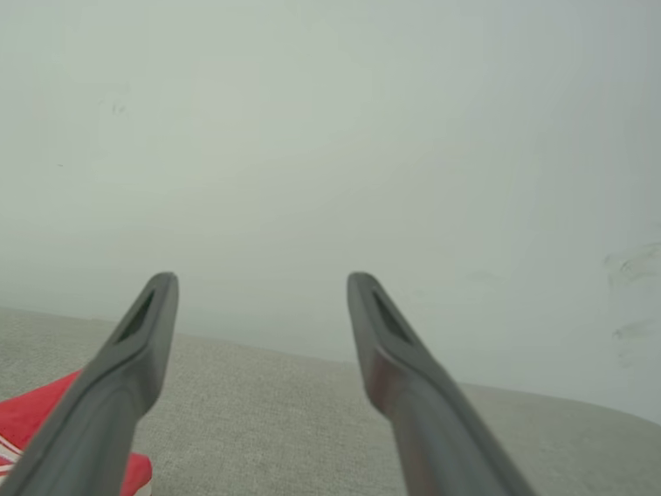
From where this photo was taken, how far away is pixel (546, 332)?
approximately 655 millimetres
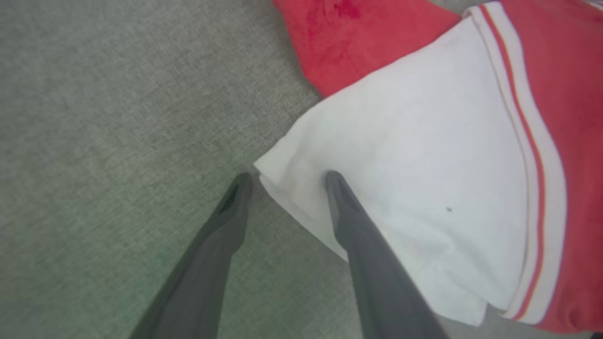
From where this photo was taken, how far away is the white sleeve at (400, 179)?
approximately 98 millimetres
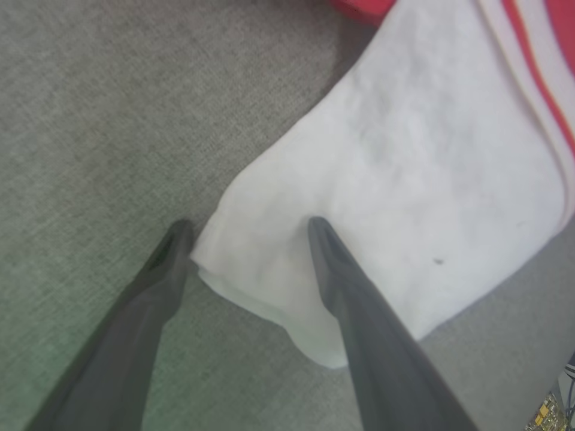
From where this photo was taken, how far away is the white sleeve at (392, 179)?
approximately 113 millimetres
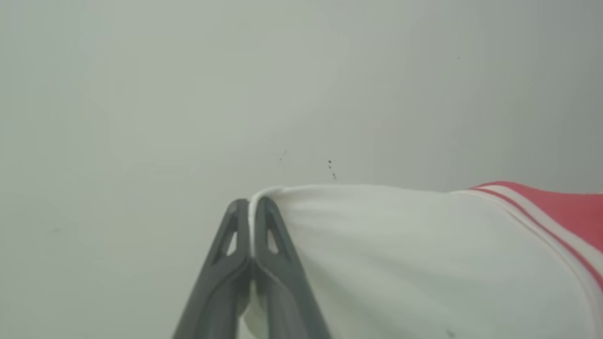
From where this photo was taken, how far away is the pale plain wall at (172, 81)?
approximately 572 millimetres
